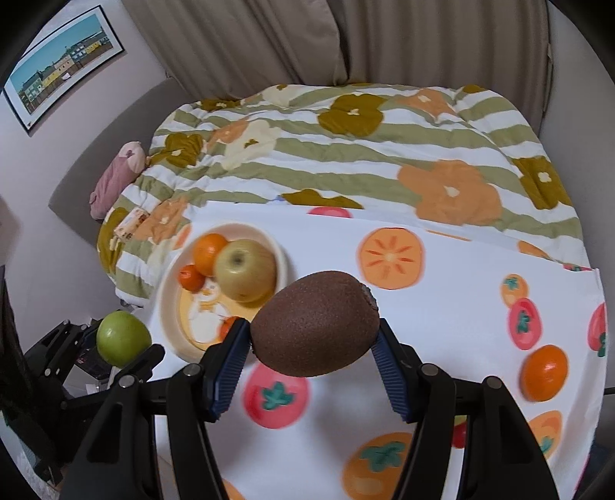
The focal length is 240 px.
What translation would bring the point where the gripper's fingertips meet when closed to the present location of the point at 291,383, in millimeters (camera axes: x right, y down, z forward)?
(-18, 93, 101)

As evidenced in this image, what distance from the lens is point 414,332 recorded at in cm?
22.2

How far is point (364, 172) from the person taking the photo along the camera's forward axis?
58.4cm

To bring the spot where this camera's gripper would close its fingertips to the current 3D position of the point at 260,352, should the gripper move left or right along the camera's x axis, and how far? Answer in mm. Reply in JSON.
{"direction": "left", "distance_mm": 24}

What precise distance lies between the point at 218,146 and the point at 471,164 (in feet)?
3.036

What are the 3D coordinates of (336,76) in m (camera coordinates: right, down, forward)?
(0.133, -0.850, 0.824)

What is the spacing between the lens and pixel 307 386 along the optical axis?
0.225 meters

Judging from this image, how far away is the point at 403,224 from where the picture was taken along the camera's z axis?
29.0 centimetres

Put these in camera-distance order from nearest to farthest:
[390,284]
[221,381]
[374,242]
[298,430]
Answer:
[221,381] → [298,430] → [390,284] → [374,242]

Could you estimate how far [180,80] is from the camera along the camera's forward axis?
102.6 cm

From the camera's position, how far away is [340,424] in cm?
19.7

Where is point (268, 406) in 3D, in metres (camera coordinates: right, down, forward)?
(-0.043, 0.158, 0.222)

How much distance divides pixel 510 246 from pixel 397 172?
0.387 meters

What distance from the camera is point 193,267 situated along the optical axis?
0.305 meters

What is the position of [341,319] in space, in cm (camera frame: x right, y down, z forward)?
(1.5, 2.4, 9.7)

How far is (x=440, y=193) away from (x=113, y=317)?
25.04 inches

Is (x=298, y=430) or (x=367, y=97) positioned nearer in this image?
(x=298, y=430)

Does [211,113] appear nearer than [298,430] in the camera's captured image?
No

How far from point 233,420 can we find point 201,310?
0.153 meters

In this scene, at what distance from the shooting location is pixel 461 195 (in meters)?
0.471

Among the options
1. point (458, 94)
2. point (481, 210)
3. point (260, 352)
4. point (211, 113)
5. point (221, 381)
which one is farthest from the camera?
point (211, 113)

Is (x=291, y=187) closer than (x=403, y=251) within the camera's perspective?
No

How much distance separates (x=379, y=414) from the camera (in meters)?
0.192

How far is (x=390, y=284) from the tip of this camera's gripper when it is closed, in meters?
0.157

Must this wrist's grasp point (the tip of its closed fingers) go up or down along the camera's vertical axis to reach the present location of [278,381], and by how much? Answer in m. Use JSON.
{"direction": "down", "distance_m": 0.093}

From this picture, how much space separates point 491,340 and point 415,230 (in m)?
0.168

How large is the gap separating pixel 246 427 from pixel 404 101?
101.7 centimetres
